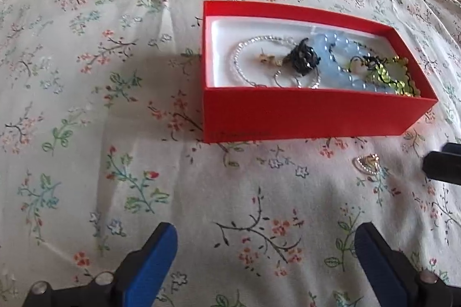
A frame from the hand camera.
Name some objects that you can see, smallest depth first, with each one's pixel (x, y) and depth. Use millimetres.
- red box: [230, 114], 147 mm
- black hair clip: [303, 59], 161 mm

